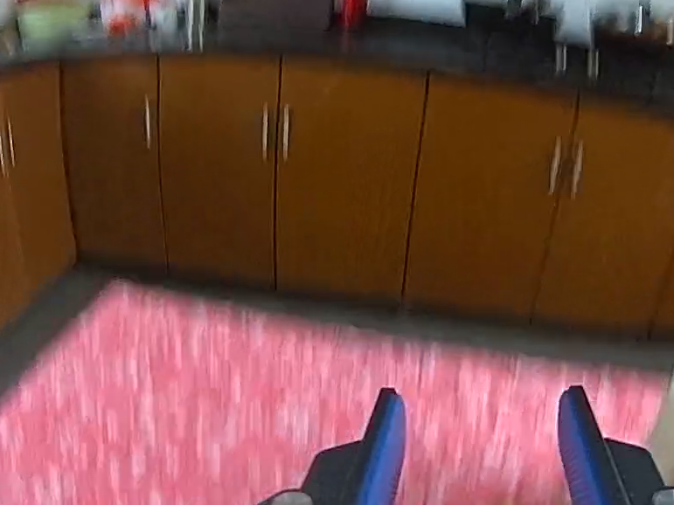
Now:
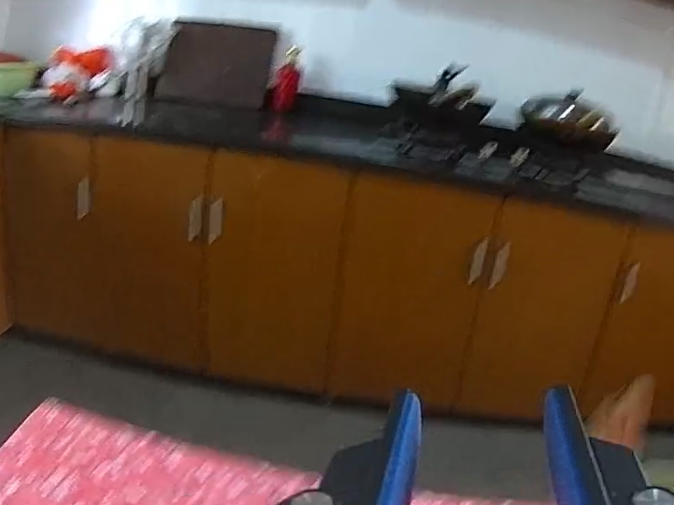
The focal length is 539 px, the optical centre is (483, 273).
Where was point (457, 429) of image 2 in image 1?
[536, 335]
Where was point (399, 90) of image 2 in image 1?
[468, 5]
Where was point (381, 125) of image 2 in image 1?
[452, 38]
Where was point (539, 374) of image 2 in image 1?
[616, 285]
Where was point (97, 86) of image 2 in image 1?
[156, 18]
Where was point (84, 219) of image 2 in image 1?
[149, 146]
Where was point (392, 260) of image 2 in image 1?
[468, 168]
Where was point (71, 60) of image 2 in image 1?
out of view
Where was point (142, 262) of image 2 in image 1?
[211, 182]
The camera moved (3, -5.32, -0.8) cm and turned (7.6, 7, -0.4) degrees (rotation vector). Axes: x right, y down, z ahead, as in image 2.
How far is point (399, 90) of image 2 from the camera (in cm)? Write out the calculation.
Match in image 1: (468, 5)
Lens distortion: too large to triangulate
Depth: about 142.5 cm
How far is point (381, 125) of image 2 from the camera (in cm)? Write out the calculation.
Match in image 1: (452, 38)
Lens distortion: too large to triangulate
Depth: about 168.1 cm
